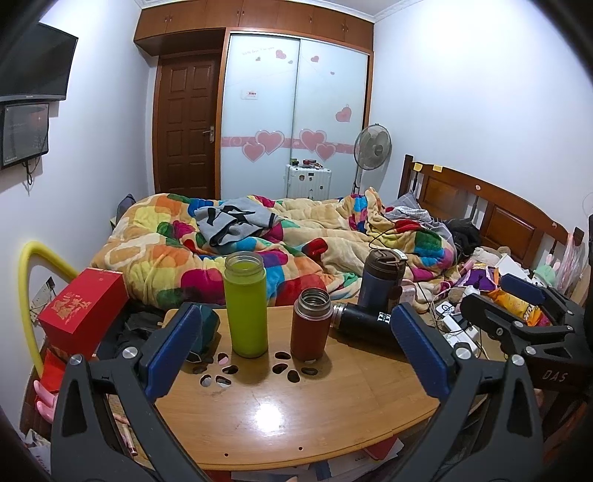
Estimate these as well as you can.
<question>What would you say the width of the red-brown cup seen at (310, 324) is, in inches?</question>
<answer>The real width of the red-brown cup seen at (310, 324) is roughly 2.3 inches.</answer>
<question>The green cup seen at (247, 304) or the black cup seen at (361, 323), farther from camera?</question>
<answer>Checking the green cup seen at (247, 304) against the black cup seen at (361, 323), the farther from the camera turns out to be the black cup.</answer>
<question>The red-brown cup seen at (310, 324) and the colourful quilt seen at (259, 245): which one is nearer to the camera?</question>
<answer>Measured from the camera, the closer of the red-brown cup seen at (310, 324) and the colourful quilt seen at (259, 245) is the red-brown cup.</answer>
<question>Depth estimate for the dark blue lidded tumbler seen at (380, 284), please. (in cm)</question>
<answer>From the lens, the dark blue lidded tumbler seen at (380, 284) is about 40.0 centimeters away.</answer>
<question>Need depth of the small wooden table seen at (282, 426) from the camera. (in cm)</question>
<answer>The z-distance from the camera to the small wooden table seen at (282, 426) is 23.9 centimeters.</answer>
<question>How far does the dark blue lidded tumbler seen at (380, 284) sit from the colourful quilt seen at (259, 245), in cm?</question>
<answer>Straight-line distance, the colourful quilt seen at (259, 245) to the dark blue lidded tumbler seen at (380, 284): 51.0 centimeters.</answer>
